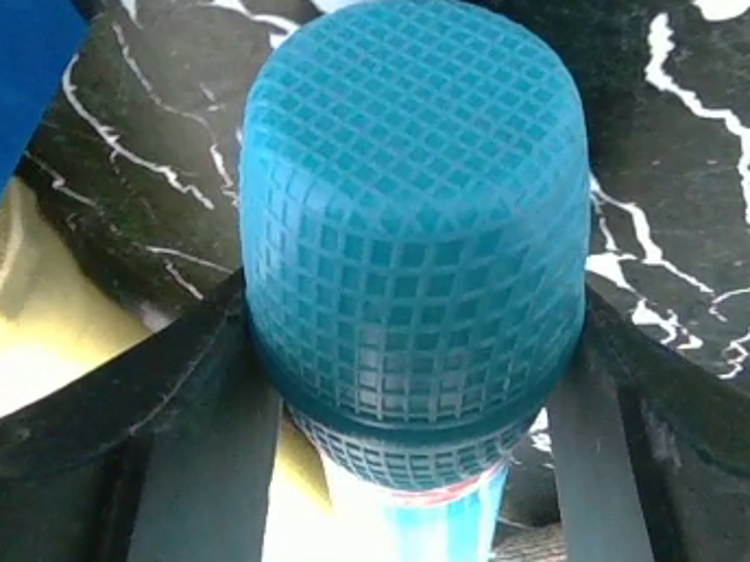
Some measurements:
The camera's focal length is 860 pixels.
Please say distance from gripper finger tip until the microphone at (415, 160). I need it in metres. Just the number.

0.066

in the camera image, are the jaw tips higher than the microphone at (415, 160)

no

